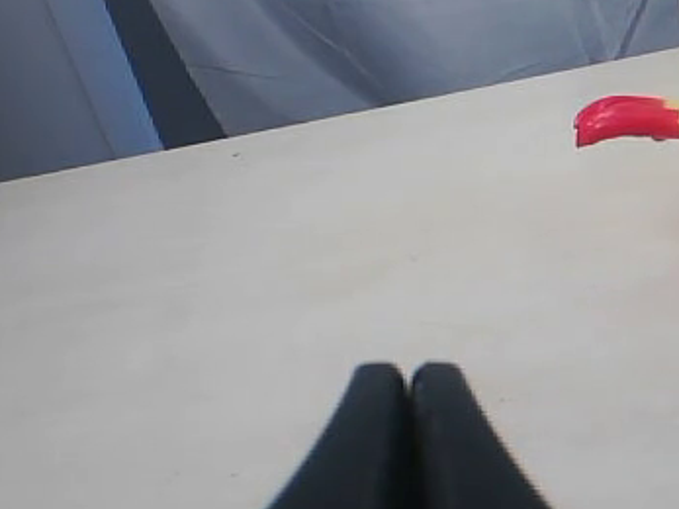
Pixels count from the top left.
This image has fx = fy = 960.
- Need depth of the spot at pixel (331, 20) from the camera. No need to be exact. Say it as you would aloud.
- Ninety-one centimetres.
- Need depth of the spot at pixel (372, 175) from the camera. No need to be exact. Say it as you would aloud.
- Sixty-two centimetres.
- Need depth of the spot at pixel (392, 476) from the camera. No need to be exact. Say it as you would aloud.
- Nine centimetres.
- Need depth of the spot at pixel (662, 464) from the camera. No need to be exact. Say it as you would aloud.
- Thirty-six centimetres.
